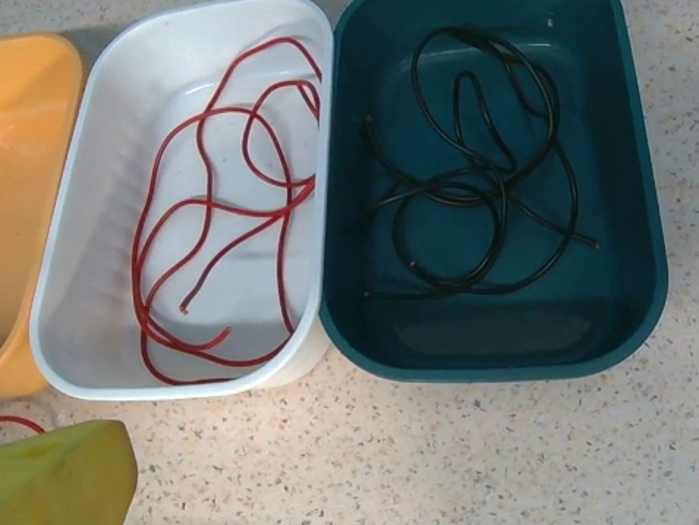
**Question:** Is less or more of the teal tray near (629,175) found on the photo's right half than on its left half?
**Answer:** more

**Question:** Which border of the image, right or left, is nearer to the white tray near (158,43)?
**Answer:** left

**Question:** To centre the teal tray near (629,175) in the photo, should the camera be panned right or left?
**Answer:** right

